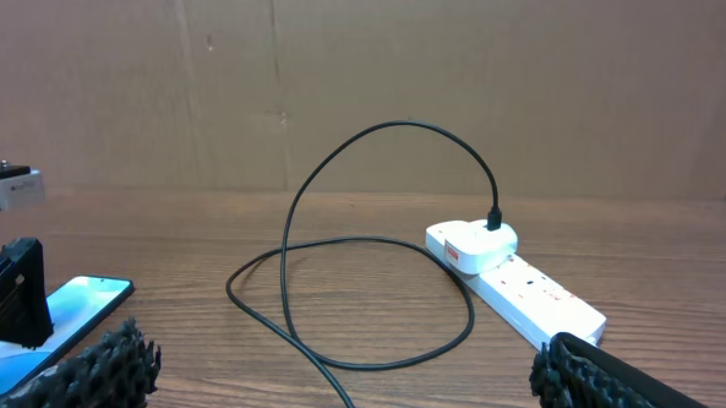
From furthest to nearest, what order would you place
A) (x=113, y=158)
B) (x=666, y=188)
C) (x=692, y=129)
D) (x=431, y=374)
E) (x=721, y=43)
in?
(x=113, y=158), (x=666, y=188), (x=692, y=129), (x=721, y=43), (x=431, y=374)

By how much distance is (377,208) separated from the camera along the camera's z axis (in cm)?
57.7

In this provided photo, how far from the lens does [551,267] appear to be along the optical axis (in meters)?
0.433

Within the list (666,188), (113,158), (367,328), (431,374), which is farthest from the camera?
(113,158)

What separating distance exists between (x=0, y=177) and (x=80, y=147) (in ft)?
1.454

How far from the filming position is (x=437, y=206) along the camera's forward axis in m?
0.581

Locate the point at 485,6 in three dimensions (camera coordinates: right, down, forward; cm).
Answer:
(15.7, -25.3, 51.1)

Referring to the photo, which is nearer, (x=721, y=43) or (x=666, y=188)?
(x=721, y=43)

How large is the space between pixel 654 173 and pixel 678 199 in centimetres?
5.6

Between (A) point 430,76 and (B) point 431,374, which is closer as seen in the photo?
(B) point 431,374

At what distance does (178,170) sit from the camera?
651 millimetres

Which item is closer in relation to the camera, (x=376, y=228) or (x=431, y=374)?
(x=431, y=374)

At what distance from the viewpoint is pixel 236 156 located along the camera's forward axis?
0.631 meters

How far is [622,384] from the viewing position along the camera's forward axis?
71mm

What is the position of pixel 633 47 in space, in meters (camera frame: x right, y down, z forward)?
(0.347, -0.201, 0.512)

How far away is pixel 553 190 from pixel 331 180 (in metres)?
0.340

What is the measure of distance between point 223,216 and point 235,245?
0.092 m

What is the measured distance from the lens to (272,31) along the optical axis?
0.550 m

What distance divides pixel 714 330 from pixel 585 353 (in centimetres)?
37.8

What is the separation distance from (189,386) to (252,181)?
1.272 feet

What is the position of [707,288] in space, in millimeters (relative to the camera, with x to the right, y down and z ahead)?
(341, 84, 397)

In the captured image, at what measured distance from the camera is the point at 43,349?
1.075 feet

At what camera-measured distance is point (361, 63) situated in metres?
0.555
